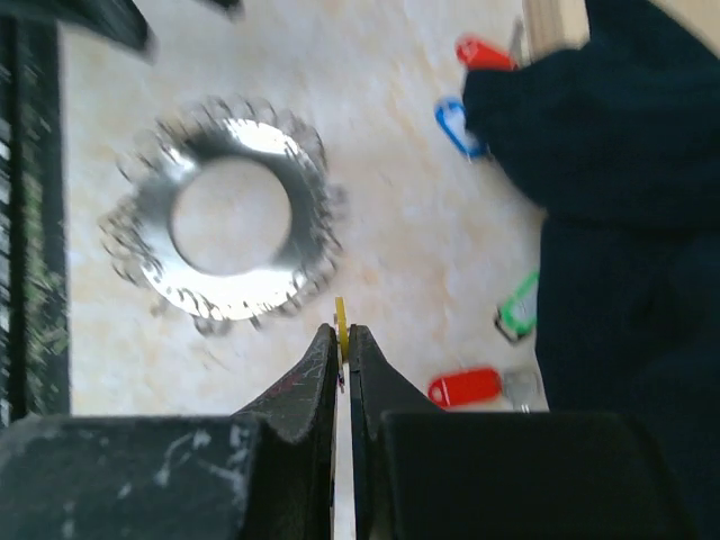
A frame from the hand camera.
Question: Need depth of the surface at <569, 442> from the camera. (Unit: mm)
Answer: Approximately 33 millimeters

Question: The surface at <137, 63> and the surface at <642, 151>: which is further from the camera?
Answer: The surface at <137, 63>

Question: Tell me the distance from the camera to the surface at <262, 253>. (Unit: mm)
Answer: Approximately 305 millimeters

